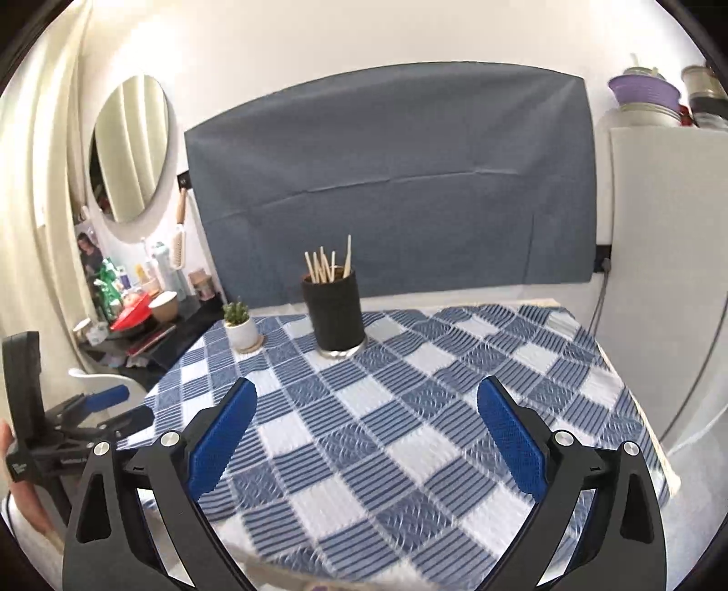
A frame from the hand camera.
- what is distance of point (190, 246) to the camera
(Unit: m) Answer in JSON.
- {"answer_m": 0.793}
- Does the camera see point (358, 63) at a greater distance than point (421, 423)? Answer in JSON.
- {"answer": true}
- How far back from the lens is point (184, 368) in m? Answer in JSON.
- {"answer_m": 0.585}
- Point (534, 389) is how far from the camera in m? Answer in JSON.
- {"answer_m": 0.384}
